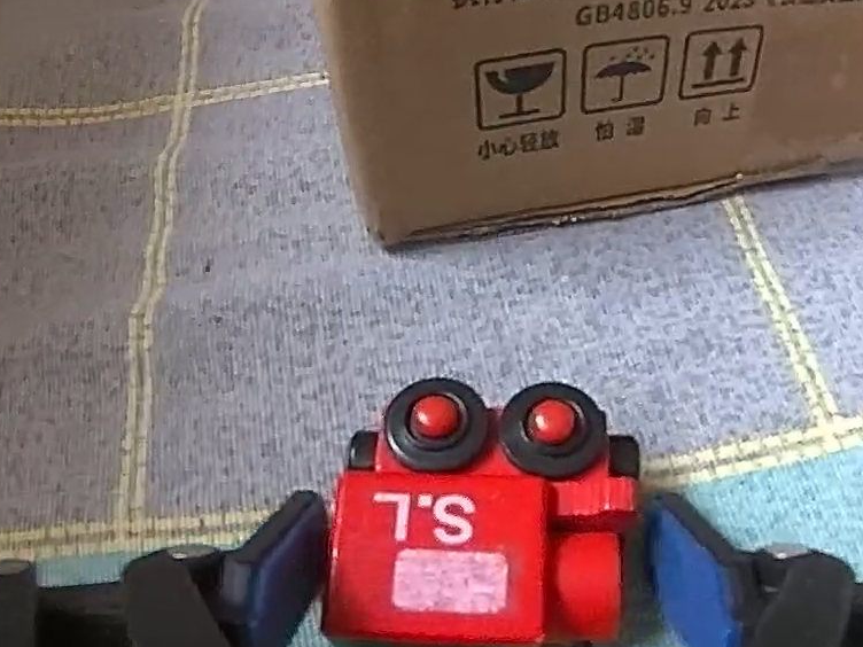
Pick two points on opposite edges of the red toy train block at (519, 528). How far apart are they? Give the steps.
Actual size ≈ 4.7 cm
Edges: (333, 513), (624, 537)
Size in the image = √((624 - 333)² + (537 - 513)²) = 292 px
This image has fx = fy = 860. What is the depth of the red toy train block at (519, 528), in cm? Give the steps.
Distance from the camera = focal length × actual size / size in the image = 860 × 4.7 / 292 = 13.8 cm
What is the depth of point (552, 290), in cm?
20.2
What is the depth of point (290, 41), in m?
0.273
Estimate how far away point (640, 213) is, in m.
0.217
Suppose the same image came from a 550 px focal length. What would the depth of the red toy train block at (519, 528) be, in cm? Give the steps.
Distance from the camera = focal length × actual size / size in the image = 550 × 4.7 / 292 = 8.9 cm
